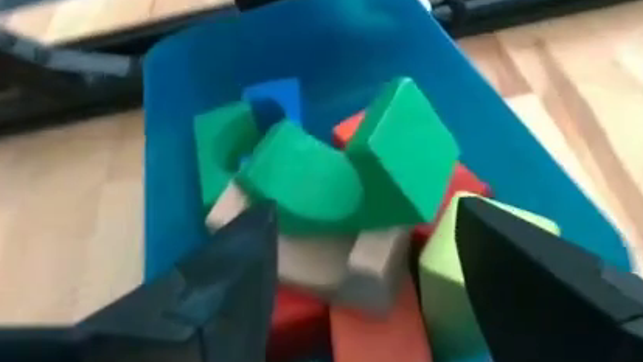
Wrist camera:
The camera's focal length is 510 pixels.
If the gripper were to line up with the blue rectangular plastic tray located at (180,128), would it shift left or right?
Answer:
Pretty sure it's left.
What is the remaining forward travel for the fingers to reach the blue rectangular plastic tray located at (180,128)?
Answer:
The blue rectangular plastic tray located at (180,128): 12.4 centimetres.
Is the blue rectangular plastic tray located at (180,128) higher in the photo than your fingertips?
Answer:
Yes.
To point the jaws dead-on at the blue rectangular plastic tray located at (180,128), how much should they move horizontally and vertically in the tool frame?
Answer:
Aligning the claw with the blue rectangular plastic tray located at (180,128) in gripper coordinates takes 7.2 centimetres to the left and 2.2 centimetres down.
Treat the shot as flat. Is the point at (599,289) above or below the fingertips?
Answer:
In the shot, the point at (599,289) is below the fingertips.
